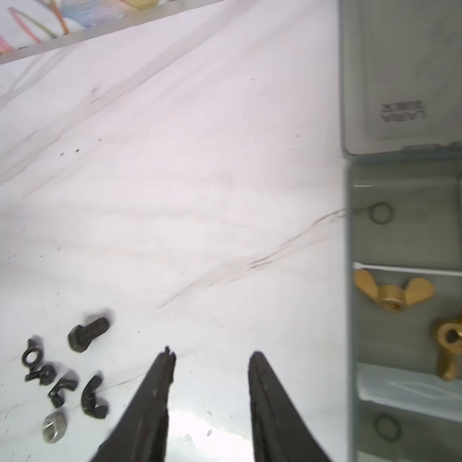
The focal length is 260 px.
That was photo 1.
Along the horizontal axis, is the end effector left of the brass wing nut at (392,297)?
yes
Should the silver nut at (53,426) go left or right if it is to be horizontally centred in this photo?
right
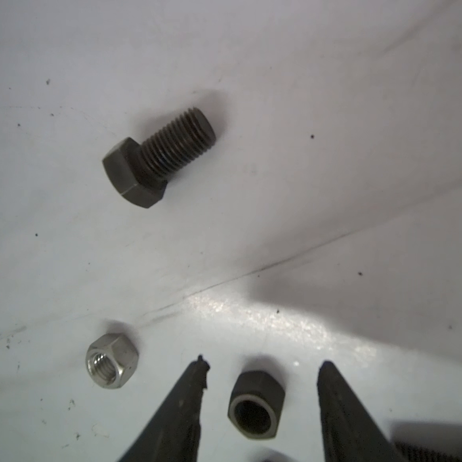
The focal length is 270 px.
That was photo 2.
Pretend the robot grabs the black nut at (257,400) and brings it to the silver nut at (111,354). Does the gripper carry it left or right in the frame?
left
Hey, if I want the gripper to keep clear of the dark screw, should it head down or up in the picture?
down
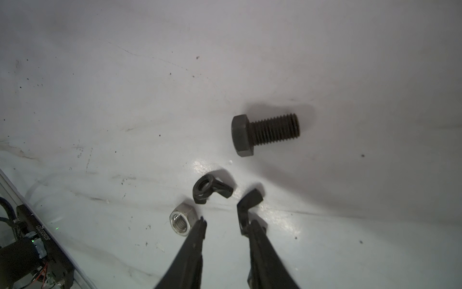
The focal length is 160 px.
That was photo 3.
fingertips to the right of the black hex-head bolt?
no
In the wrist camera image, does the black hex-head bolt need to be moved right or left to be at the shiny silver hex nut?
left
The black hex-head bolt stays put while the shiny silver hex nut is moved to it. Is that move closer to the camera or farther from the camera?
closer
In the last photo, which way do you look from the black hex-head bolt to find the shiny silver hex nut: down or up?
down
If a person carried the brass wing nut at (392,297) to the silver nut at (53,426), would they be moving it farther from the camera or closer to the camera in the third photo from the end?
farther
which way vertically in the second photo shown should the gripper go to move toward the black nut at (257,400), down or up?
down
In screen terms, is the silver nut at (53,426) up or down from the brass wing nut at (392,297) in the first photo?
down
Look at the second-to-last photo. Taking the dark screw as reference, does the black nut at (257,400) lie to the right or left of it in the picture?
right
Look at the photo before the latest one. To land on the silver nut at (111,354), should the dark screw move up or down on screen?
down
